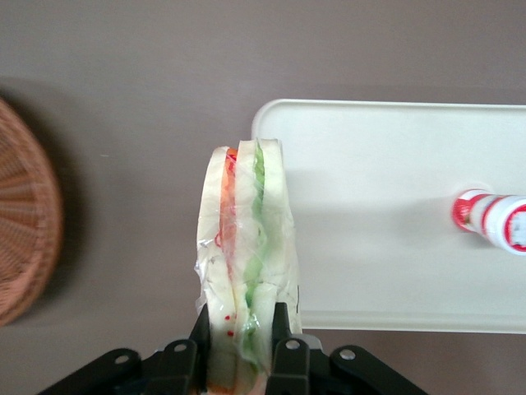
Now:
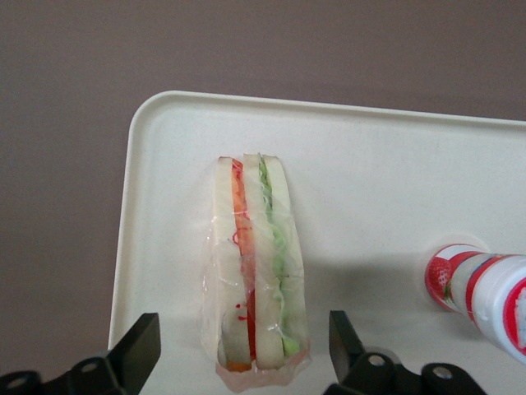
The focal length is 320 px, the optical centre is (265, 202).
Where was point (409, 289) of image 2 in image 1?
[441, 220]
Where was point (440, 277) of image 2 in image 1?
[463, 211]
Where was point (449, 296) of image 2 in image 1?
[468, 222]
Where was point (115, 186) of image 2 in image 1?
hidden
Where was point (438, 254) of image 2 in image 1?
[461, 197]
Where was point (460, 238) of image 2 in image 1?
[475, 185]
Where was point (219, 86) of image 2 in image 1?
[310, 92]
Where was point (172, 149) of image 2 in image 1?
[281, 140]
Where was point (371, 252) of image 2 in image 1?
[417, 198]
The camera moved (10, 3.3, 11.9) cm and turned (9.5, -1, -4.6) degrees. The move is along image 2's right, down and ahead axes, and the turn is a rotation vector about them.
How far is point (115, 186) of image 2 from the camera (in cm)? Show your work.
In image 1: hidden, so can't triangulate
Depth ≈ 25.3 cm
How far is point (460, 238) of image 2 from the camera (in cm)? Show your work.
In image 1: (475, 185)
Lens distortion: small
Corrected for the turn = (475, 185) rotated by (-9.5, 1, 4.6) degrees = (484, 256)
Parallax in x = 484 - 460 = 24 px
Pixels from centre = 484 - 265 = 219 px
Depth = (focal length * move right - pixels from centre * move ahead) / parallax = (320 * 10 - 219 * 11.9) / 24 = (3200 - 2606.1) / 24 = 593.9 / 24 = 24.7 cm
